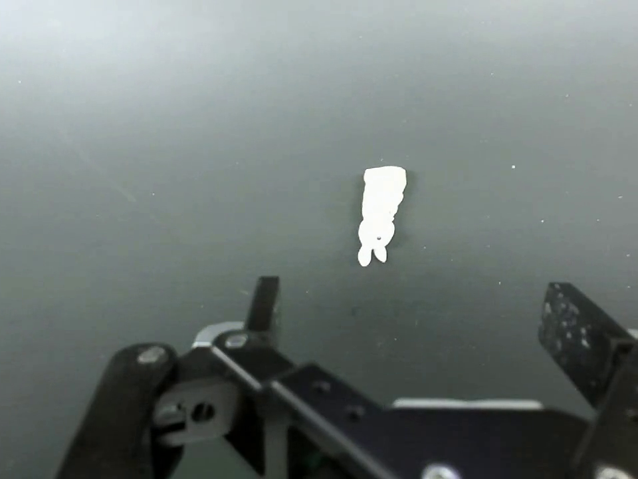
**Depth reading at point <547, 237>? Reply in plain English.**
The distance between the lens and point <547, 237> is 47.0cm.

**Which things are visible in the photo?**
A white rabbit-shaped object, a dark grey surface and parts of a black gripper are visible.

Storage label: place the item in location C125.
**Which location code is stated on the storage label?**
C125

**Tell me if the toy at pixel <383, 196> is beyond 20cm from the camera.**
Yes

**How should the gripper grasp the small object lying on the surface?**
Gently, across its narrow sides.

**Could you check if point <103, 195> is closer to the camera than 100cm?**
Yes

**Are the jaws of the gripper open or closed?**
The jaws of the gripper are open.

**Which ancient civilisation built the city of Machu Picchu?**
The Inca civilisation.

